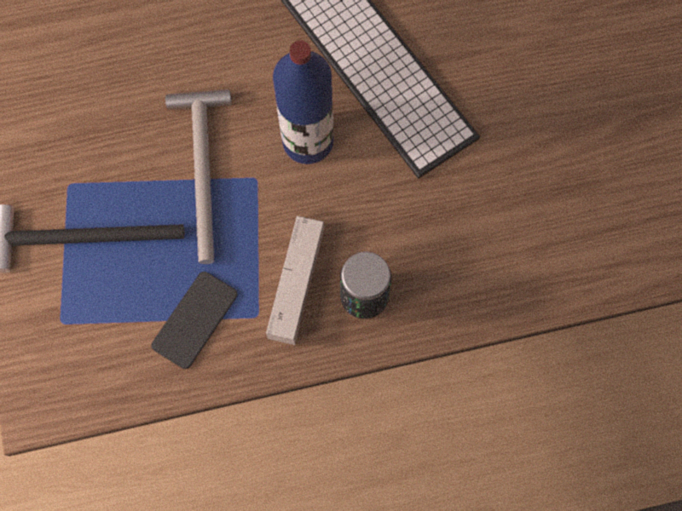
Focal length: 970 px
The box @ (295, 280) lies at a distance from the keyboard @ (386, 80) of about 0.40 m.
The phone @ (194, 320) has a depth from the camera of 1.56 m.
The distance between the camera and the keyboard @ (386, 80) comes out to 1.68 m.
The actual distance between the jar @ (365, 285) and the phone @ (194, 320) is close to 0.30 m.
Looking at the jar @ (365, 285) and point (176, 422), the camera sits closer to the jar @ (365, 285).
